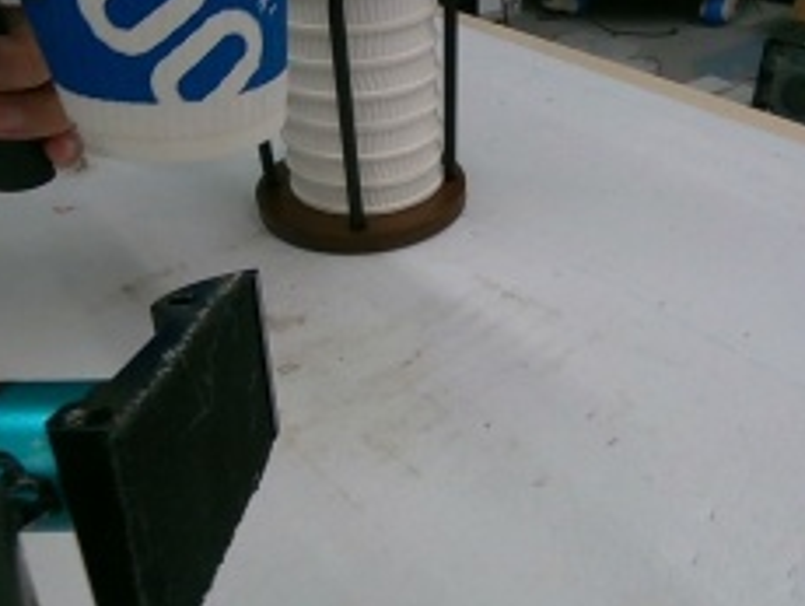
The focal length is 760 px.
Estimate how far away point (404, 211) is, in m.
0.368
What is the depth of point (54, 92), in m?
0.247
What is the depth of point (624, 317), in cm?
32.4
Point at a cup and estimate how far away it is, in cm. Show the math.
Pixel: (159, 8)
Edges: (43, 49), (285, 49)
Apparent size = 285 − 43 = 242 px
Actual size ≈ 5.6 cm
Distance = focal length × actual size ÷ apparent size = 760 × 5.6 ÷ 242 = 17.6 cm
